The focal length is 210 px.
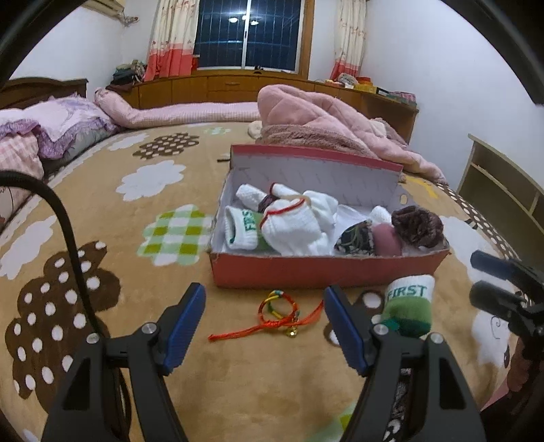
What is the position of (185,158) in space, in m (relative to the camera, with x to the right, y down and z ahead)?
(-0.191, -0.184, 0.470)

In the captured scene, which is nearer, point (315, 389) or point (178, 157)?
point (315, 389)

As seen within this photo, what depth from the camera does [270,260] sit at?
0.547 ft

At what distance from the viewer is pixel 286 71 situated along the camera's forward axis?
2.040 m

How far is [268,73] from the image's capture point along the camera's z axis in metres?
1.830

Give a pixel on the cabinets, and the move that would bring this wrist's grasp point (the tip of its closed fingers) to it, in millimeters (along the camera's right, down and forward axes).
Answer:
(218,90), offset (-457, -1487, 1603)

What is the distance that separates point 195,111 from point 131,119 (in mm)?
332

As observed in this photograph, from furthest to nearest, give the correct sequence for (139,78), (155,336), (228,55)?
(228,55), (139,78), (155,336)

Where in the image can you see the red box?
[326, 272]

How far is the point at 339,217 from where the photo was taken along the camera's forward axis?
0.973 feet

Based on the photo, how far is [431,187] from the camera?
0.467 meters

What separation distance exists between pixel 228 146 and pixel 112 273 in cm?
46.6

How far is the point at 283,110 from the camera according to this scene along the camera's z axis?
410 millimetres

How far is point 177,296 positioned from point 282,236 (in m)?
0.116

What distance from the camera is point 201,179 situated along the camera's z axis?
0.381 meters

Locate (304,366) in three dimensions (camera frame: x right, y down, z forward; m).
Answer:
(0.033, 0.107, 0.139)

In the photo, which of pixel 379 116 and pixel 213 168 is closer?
pixel 213 168

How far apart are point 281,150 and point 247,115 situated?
0.753m

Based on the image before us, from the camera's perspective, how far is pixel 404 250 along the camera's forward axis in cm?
20.8
